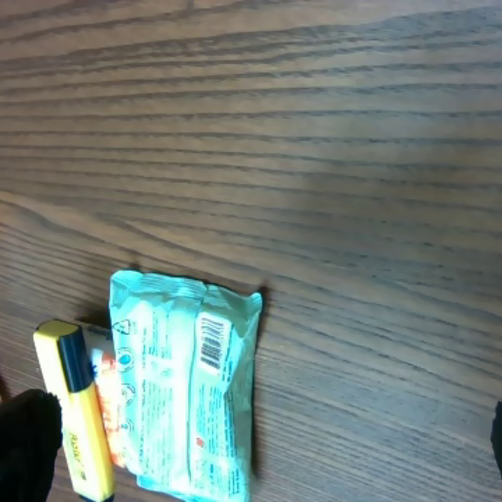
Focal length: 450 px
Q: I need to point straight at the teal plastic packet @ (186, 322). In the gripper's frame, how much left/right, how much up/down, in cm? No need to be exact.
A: left 4 and down 5
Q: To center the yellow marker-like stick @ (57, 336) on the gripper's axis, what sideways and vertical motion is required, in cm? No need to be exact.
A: left 11 and down 6
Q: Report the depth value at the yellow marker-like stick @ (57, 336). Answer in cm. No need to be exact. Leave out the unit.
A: 22
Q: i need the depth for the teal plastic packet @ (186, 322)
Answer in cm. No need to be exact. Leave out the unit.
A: 21
